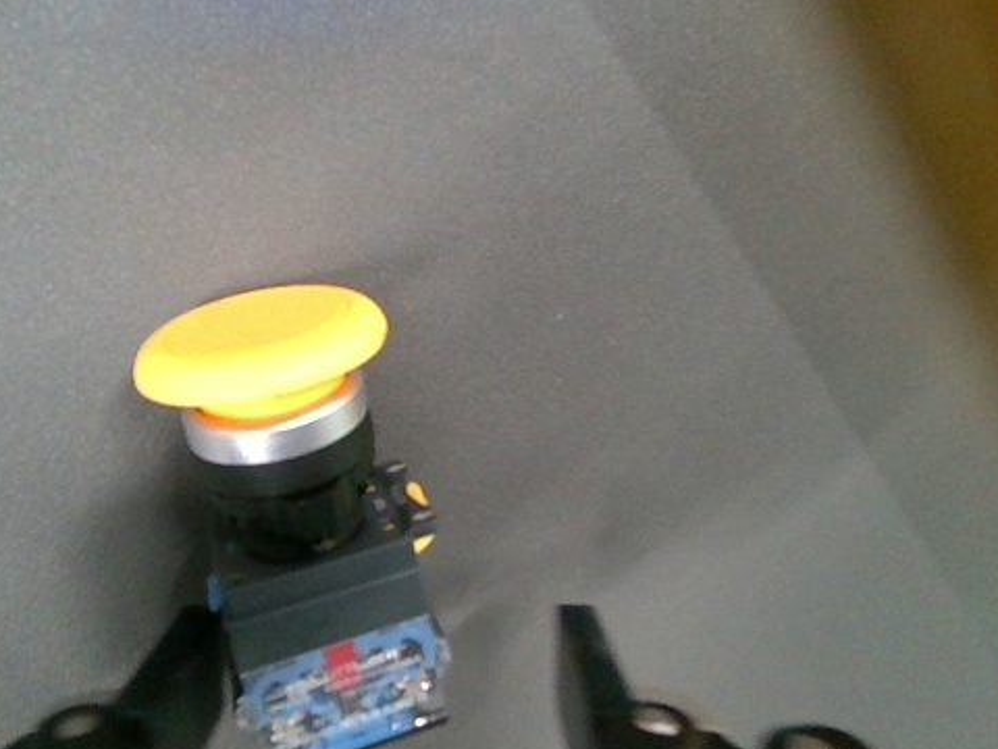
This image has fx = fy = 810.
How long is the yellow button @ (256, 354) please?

Physically, the yellow button @ (256, 354) is about 3.8 cm in length.

